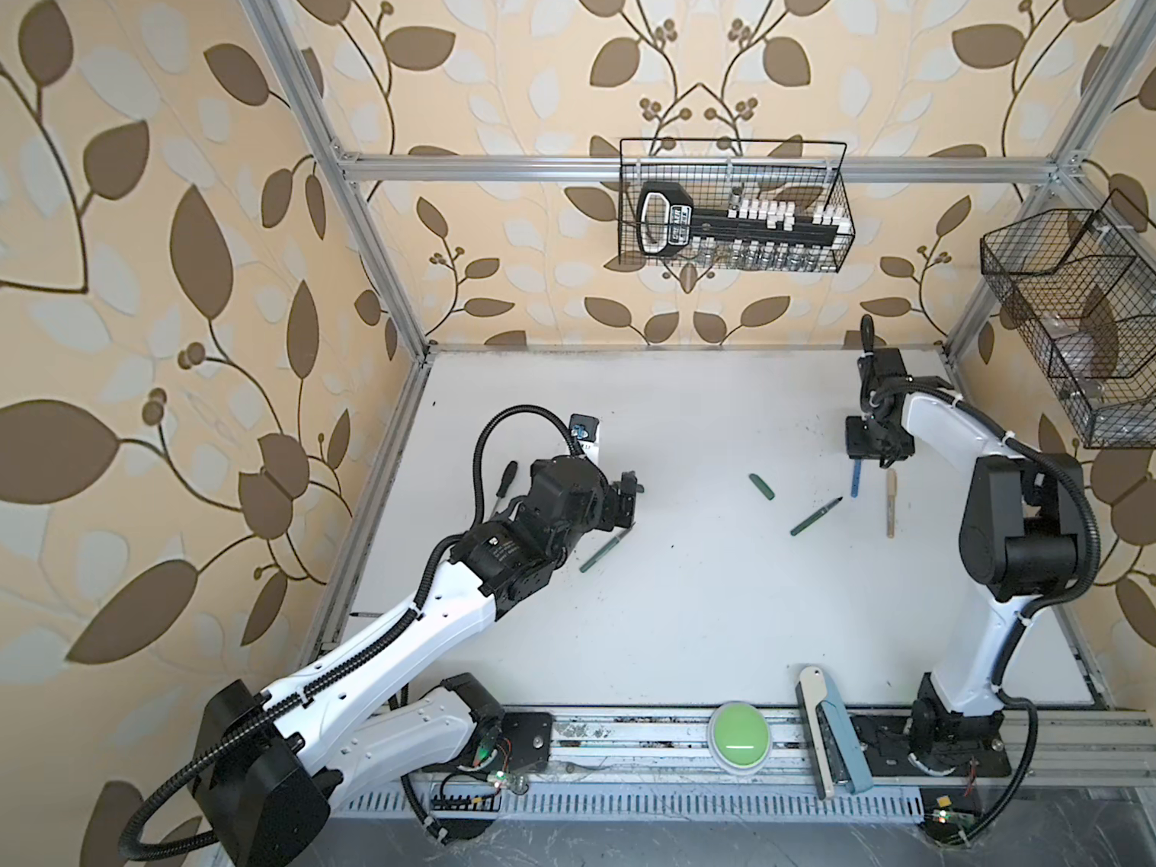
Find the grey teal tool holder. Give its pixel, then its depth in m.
(836, 756), 0.718 m
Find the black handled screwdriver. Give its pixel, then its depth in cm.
(502, 488), 99.8 cm
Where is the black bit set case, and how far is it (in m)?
(745, 233), 0.846 m
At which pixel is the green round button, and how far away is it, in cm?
(739, 741), 73.3 cm
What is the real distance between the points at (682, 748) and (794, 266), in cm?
72.7
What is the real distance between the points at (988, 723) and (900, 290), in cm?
77.9
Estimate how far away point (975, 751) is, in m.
0.683
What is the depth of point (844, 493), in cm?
99.2
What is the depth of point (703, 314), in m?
1.199
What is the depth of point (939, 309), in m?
1.172
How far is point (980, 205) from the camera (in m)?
0.996
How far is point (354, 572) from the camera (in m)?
0.934
